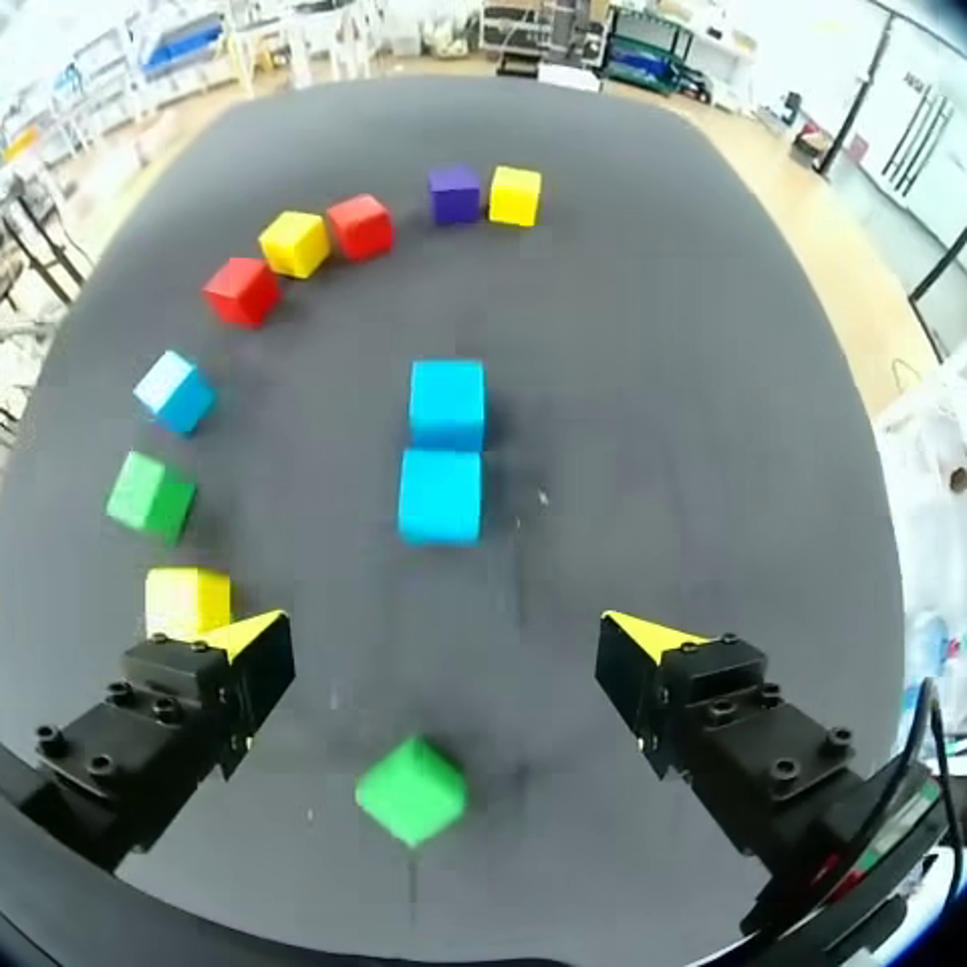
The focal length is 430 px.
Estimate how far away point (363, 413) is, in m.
0.205
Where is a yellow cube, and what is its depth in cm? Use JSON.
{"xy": [297, 242], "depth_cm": 21.3}
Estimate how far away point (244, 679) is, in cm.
7.2
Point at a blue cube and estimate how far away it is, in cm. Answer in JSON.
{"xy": [440, 488], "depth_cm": 16.1}
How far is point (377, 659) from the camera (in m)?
0.165
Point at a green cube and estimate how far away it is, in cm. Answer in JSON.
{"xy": [150, 502], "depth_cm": 15.5}
